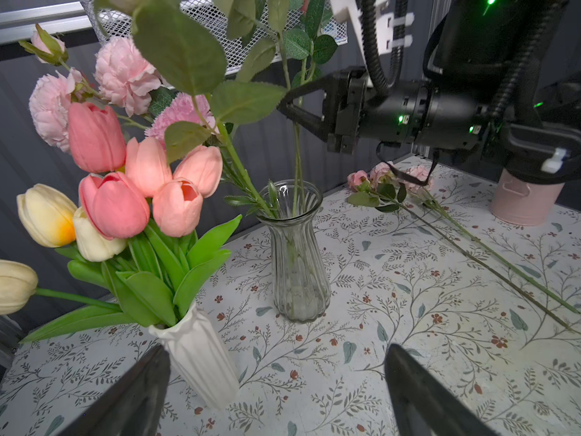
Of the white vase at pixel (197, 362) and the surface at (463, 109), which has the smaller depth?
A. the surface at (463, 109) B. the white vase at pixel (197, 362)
A.

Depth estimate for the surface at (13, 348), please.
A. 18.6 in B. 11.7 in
A.

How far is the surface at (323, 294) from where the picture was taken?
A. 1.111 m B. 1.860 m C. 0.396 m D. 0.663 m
C.

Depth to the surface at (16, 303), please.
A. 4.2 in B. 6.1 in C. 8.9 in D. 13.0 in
B.

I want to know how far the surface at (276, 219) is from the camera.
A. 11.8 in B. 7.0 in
A.

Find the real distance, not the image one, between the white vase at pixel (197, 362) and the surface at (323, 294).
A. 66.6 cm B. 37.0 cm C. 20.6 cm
C.

